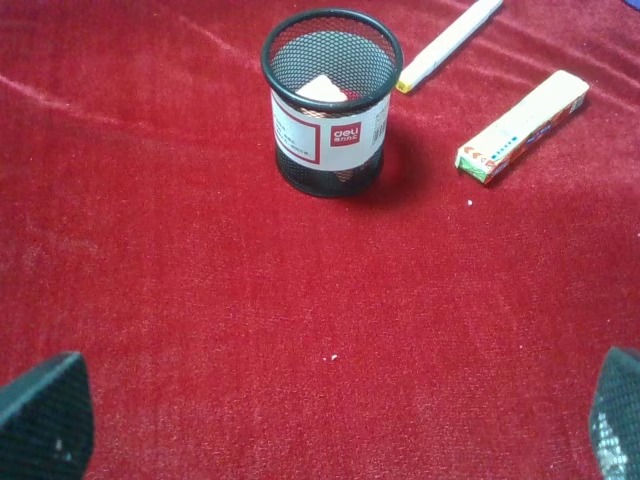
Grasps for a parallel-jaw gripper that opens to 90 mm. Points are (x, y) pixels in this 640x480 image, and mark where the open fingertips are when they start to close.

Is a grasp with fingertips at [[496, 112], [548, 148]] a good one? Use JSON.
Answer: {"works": true}

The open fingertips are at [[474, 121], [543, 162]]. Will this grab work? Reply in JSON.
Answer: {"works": true}

